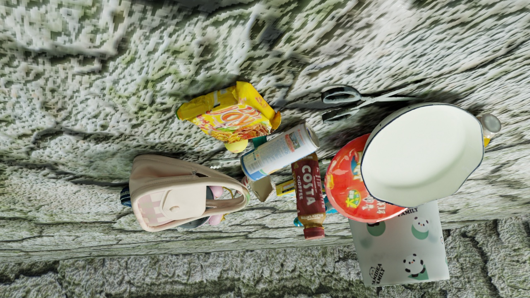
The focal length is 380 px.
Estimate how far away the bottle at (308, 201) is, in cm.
77.5
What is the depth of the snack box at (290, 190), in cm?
103.6
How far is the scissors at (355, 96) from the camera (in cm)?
57.3
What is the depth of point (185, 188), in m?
0.726
